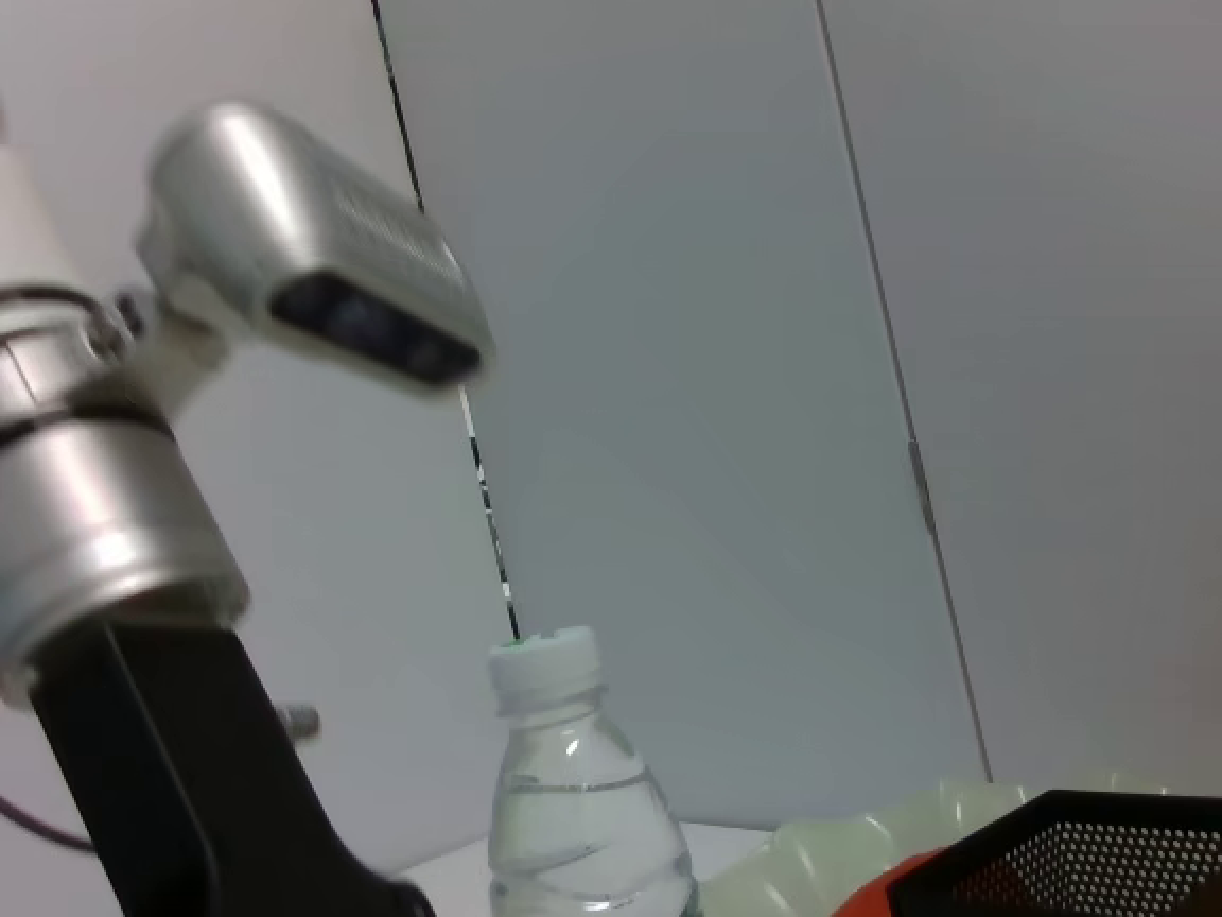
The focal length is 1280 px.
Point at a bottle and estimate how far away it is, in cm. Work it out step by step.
Pixel: (584, 869)
Endpoints: (489, 840), (668, 805)
Apparent size = √((668 - 489)² + (840 - 805)²) = 182 px
True size ≈ 5.2 cm
Depth = focal length · true size / apparent size = 1280 · 5.2 / 182 = 36.6 cm
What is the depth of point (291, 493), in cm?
87.3
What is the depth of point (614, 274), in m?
0.795
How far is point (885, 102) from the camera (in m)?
0.619
